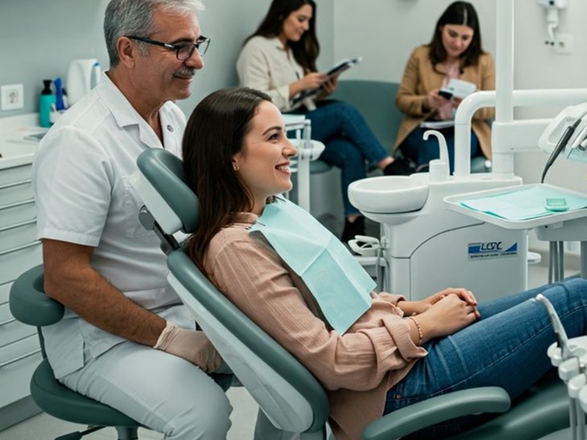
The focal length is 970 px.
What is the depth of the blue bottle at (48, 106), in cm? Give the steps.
Opposite edges: (48, 79), (46, 127)
True size ≈ 17.6 cm
Apparent size = √((48 - 46)² + (127 - 79)²) = 48 px
Depth = focal length · true size / apparent size = 970 · 17.6 / 48 = 355.7 cm
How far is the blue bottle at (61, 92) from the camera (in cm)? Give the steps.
Opposite edges: (56, 78), (61, 110)
True size ≈ 12.1 cm
Apparent size = √((61 - 56)² + (110 - 78)²) = 32 px
Depth = focal length · true size / apparent size = 970 · 12.1 / 32 = 366.8 cm
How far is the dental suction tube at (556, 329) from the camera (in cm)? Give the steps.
Opposite edges: (540, 294), (569, 358)
True size ≈ 10.8 cm
Apparent size = √((569 - 540)² + (358 - 294)²) = 70 px
Depth = focal length · true size / apparent size = 970 · 10.8 / 70 = 149.7 cm
